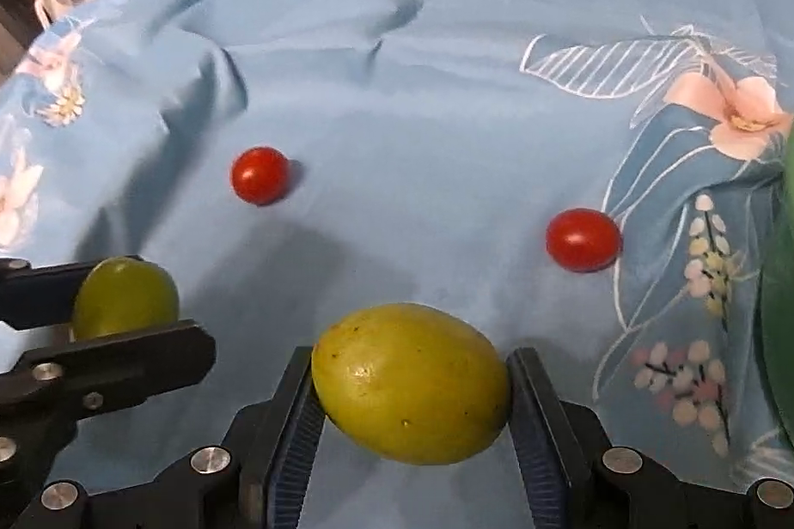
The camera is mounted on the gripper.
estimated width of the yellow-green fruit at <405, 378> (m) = 0.039
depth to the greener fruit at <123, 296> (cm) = 12.6
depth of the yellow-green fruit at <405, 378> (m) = 0.096
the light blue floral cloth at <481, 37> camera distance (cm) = 27.8
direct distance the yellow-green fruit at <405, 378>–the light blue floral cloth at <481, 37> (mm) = 228
